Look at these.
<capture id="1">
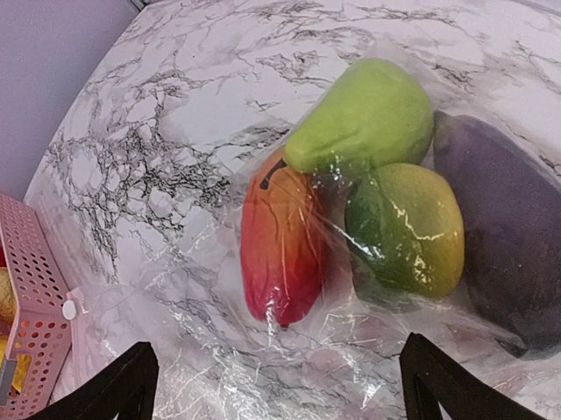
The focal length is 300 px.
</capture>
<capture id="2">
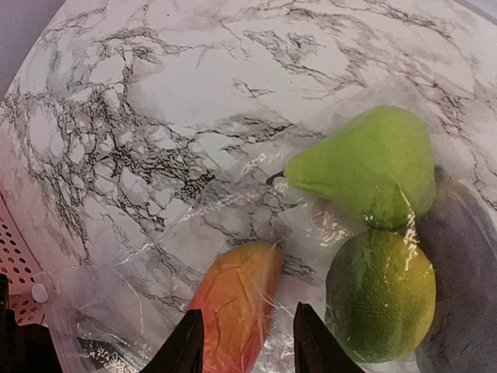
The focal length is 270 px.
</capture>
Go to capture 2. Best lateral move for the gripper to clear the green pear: left.
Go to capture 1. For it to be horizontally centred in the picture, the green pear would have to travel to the left.
